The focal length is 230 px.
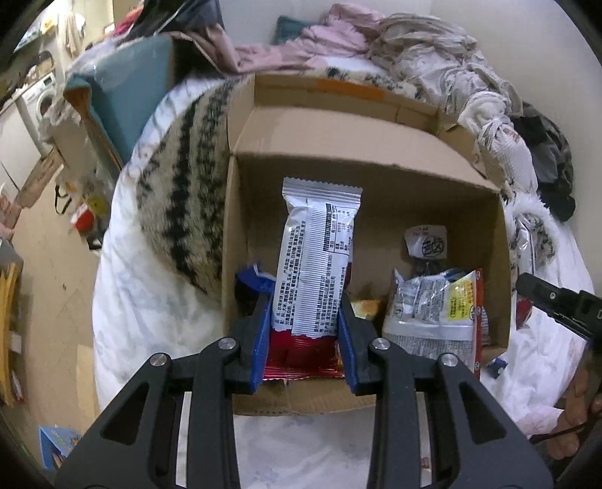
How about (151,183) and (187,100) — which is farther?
(187,100)

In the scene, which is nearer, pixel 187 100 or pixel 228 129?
pixel 228 129

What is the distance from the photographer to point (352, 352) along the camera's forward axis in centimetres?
7.3

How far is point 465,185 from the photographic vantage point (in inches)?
7.12

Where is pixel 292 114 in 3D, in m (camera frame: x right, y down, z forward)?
(-0.011, -0.144, 0.236)

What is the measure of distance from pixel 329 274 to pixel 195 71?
0.940 m

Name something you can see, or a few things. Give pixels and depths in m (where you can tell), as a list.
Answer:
- dark small packet (427,245): 0.261 m
- silver-and-red snack packet (320,256): 0.108 m
- open cardboard box (376,176): 0.180 m
- yellow snack (363,307): 0.196 m
- clear-and-yellow bag (436,301)

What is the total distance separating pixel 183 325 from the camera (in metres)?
0.219

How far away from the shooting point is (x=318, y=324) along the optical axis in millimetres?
100

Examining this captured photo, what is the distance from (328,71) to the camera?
0.309 meters

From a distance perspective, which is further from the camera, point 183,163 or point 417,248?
point 417,248

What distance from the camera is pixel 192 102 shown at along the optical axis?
0.859 ft

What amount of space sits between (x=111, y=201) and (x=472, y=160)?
73.8 centimetres

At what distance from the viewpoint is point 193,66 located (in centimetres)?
64.0

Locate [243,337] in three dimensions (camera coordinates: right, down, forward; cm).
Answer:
(-2.2, 3.6, 8.0)

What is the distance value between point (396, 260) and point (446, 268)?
83 millimetres

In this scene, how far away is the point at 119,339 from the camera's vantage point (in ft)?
0.632

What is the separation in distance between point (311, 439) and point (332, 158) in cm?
26.1
